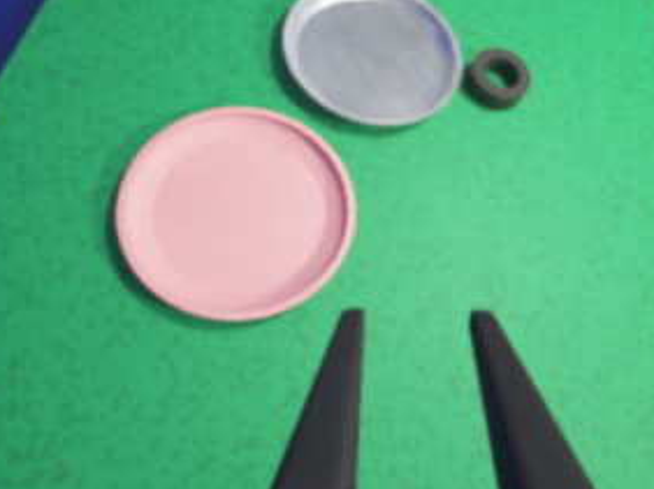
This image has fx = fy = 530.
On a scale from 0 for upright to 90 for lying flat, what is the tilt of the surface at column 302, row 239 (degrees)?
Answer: Approximately 90°.
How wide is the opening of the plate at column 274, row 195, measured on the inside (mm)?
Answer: Approximately 147 mm.
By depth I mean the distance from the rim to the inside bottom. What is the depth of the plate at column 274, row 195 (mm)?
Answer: Approximately 12 mm.
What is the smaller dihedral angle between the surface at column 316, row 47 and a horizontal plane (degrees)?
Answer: Approximately 0°.
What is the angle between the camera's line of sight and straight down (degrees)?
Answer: Approximately 20°.
